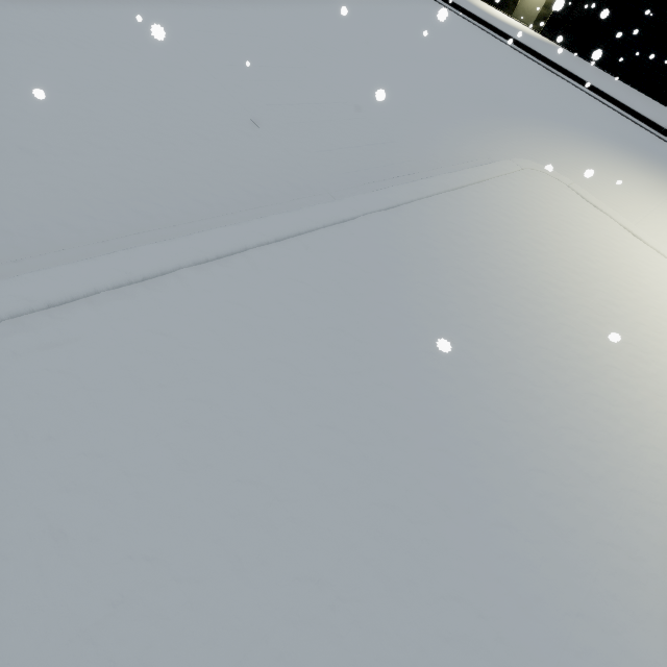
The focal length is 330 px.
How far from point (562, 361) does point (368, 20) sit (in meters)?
12.8

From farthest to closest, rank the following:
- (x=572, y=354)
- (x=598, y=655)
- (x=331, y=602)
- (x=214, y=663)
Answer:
1. (x=572, y=354)
2. (x=598, y=655)
3. (x=331, y=602)
4. (x=214, y=663)

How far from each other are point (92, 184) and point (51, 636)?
3.76 metres

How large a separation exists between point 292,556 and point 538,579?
5.53 ft

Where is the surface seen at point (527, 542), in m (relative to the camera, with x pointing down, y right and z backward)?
(1.48, 1.38, -2.37)

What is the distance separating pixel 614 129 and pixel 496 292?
507 inches

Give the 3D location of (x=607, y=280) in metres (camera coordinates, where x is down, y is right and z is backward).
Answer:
(-0.76, 3.97, -4.84)

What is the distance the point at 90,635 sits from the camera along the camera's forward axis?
5.14 feet

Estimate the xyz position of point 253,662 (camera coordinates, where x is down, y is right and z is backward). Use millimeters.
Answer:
(1644, -399, -1667)

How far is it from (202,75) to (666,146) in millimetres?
16426

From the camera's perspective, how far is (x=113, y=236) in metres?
3.21

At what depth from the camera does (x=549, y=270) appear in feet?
15.0

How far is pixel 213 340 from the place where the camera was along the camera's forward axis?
2.58 meters

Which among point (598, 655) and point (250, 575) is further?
point (598, 655)

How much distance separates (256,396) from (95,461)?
39.5 inches

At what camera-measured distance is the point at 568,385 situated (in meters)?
3.41

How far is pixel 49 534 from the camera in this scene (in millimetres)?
1725

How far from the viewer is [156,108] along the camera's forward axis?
15.2ft

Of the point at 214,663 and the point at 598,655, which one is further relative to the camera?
the point at 598,655

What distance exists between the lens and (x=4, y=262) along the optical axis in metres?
2.76

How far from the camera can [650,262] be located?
564cm

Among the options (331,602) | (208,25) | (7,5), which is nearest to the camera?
(331,602)

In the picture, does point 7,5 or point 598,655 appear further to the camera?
point 7,5
